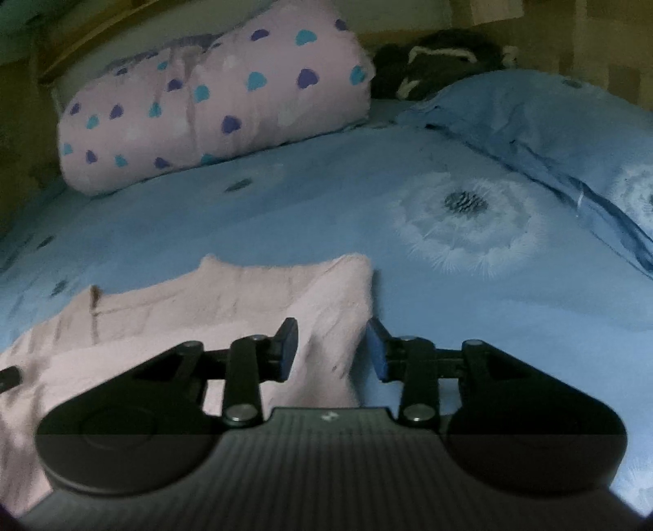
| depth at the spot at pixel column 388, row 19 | 37in |
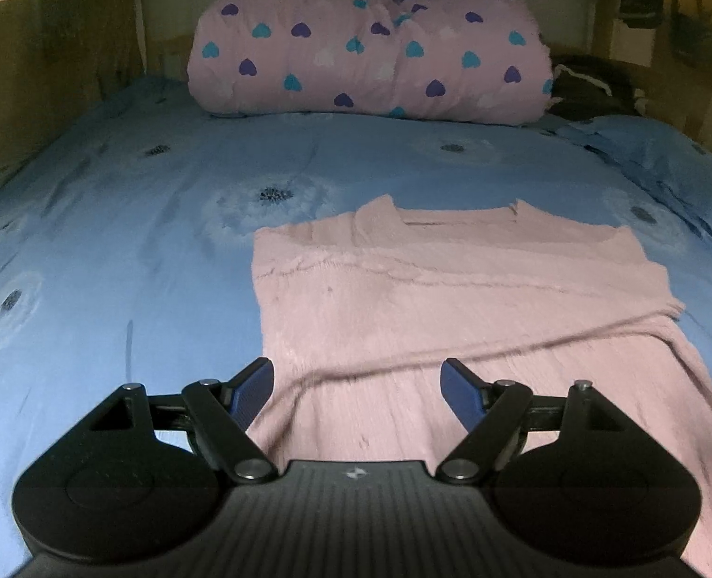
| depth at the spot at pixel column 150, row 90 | 41in |
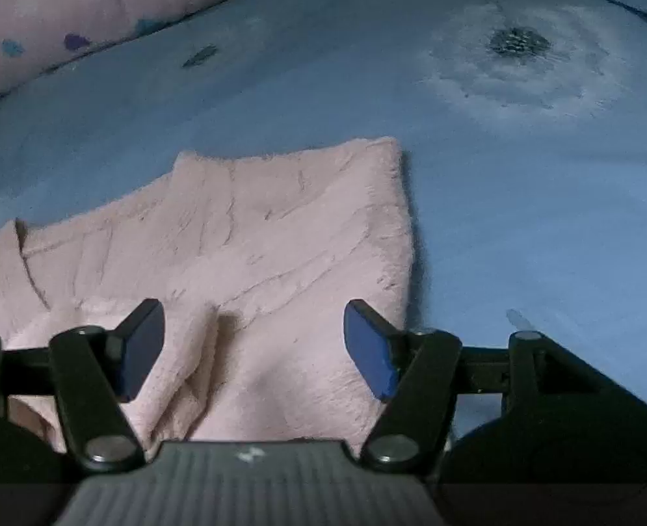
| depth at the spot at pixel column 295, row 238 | 10in |
